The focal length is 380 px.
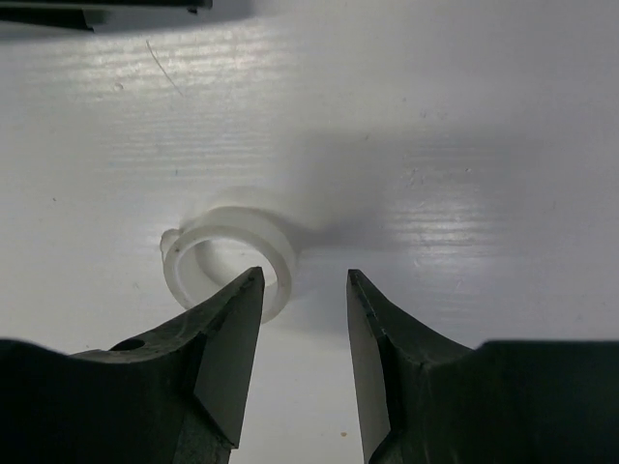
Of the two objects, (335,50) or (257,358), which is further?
(257,358)

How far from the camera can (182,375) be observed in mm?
65

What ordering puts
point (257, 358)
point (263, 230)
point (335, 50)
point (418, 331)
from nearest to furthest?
point (418, 331) < point (335, 50) < point (263, 230) < point (257, 358)

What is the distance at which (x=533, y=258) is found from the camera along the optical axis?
160 millimetres

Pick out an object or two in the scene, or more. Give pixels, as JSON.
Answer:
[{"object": "clear tape roll", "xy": [224, 224]}]

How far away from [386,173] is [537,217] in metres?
0.064

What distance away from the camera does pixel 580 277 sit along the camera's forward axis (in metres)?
0.162

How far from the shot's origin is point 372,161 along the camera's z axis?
0.149 m

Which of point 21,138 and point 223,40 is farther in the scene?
point 21,138

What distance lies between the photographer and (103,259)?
6.94 inches

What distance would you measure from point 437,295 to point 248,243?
0.288 ft

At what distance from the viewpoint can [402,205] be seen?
0.509 feet

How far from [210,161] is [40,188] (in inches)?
3.11

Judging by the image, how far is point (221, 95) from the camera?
0.469 feet

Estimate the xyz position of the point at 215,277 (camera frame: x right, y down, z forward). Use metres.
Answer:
(-0.048, 0.022, 0.175)

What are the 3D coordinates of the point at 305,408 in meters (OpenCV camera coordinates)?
(-0.007, 0.098, 0.206)

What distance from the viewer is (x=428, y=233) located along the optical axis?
0.159m

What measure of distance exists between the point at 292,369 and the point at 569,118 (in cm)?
16.5
